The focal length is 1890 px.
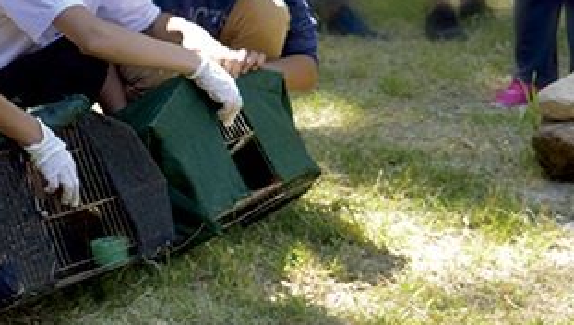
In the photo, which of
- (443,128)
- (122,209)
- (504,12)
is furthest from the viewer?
(504,12)

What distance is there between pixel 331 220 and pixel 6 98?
38.6 inches

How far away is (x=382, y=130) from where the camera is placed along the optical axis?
5.65m

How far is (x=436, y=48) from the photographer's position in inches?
269

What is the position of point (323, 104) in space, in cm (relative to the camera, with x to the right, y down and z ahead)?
(12, -18, 594)

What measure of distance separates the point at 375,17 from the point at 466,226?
2.75 metres

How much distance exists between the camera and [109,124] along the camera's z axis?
13.7 ft

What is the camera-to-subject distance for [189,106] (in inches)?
172

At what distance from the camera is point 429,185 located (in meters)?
5.03

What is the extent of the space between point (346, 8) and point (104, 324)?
3.24 meters

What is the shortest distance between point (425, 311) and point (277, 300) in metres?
0.33

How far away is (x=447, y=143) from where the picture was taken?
550 centimetres

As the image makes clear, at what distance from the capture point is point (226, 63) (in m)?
4.50

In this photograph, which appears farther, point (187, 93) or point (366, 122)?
point (366, 122)

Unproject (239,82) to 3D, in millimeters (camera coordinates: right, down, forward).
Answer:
(-115, -193, 4536)

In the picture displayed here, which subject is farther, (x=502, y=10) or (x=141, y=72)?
(x=502, y=10)

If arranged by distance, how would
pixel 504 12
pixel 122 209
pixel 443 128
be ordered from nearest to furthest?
pixel 122 209 → pixel 443 128 → pixel 504 12

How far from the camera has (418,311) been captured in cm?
416

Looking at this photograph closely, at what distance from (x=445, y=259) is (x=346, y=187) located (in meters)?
0.58

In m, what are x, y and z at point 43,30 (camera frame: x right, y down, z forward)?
(-0.56, -0.30, 4.34)

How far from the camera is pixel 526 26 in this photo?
5958 mm

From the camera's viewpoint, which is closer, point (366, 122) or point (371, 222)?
point (371, 222)

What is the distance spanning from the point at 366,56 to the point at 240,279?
2487mm
